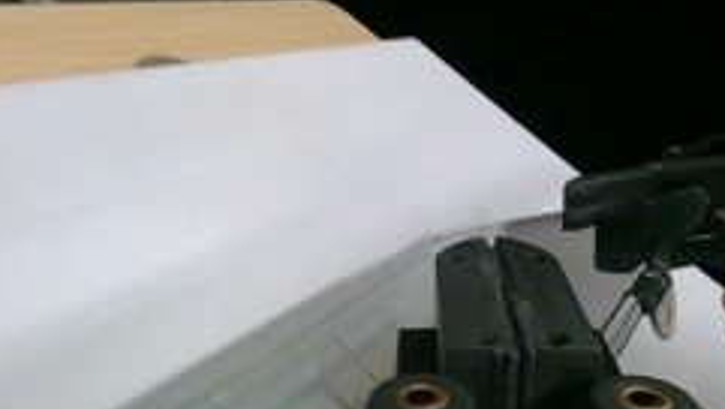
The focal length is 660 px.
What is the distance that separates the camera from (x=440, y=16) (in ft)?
4.41

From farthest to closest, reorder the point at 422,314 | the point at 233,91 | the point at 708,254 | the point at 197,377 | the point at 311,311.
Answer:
1. the point at 233,91
2. the point at 422,314
3. the point at 311,311
4. the point at 197,377
5. the point at 708,254

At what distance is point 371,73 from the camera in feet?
1.70

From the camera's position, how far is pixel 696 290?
0.48m

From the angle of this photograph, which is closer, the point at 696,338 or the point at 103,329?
the point at 103,329

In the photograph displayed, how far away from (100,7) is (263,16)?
0.14m

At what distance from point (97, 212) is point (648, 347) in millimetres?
324

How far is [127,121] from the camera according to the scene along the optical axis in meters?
0.35

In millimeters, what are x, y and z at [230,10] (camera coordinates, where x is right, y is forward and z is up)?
(-104, 549, 154)

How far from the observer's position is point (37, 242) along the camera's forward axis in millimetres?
274

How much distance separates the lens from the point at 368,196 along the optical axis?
392 mm

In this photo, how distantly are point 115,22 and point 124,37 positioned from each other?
1.8 centimetres

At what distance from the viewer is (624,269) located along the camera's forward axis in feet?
0.77

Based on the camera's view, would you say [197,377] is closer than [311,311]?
Yes

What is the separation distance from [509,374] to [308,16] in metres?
0.57

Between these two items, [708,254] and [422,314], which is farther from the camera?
[422,314]

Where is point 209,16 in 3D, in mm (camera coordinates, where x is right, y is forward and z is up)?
(-115, 525, 142)

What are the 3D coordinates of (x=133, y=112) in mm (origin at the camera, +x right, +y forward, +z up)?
(-119, 362, 47)

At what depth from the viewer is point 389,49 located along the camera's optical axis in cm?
56.8

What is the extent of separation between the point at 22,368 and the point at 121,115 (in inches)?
6.36

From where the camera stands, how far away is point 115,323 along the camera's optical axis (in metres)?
0.26

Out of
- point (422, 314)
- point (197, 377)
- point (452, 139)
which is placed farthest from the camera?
point (452, 139)

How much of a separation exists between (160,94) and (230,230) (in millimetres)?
107
